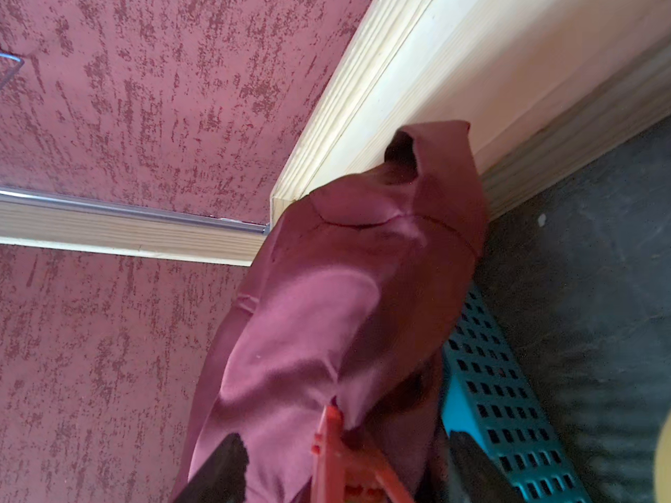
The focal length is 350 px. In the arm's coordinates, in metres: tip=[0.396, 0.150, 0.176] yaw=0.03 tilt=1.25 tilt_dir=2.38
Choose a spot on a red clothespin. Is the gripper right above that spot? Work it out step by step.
Red clothespin: pixel (356, 486)
Spot straight below the gripper: (661, 419)
Offset right in the image ≈ 0.016 m, after correcting for the viewing angle (in raw pixels, the point is left of the landing spot)
Offset up in the image ≈ -0.002 m
Image right, in the arm's axes = (cos(yaw), sin(yaw)) = (cos(0.03), sin(0.03)) = (1.000, 0.030)
Image up, in the arm's axes = (-sin(yaw), cos(yaw)) = (-0.030, 1.000)
Move = offset right * image right + offset up * image up = 0.016 * (1.000, 0.030) + (-0.002) * (-0.030, 1.000) = (0.016, -0.002) m
New position = tip + move = (0.396, 0.150) + (0.016, -0.002) = (0.412, 0.148) m
Length of the move = sqrt(0.016^2 + (-0.002)^2) = 0.016 m
Lined up (within 0.02 m)? 0.016 < 0.02, so yes
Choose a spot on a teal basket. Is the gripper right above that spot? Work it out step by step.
Teal basket: pixel (492, 407)
Spot straight below the gripper: (661, 419)
Offset right in the image ≈ -0.043 m
Offset up in the image ≈ 0.003 m
Image right, in the arm's axes = (cos(yaw), sin(yaw)) = (cos(0.03), sin(0.03)) = (1.000, 0.030)
Image up, in the arm's axes = (-sin(yaw), cos(yaw)) = (-0.030, 1.000)
Move = offset right * image right + offset up * image up = -0.043 * (1.000, 0.030) + 0.003 * (-0.030, 1.000) = (-0.043, 0.002) m
New position = tip + move = (0.396, 0.150) + (-0.043, 0.002) = (0.353, 0.152) m
Length of the move = sqrt((-0.043)^2 + 0.002^2) = 0.043 m
Lined up (within 0.02 m)? 0.043 >= 0.02, so no
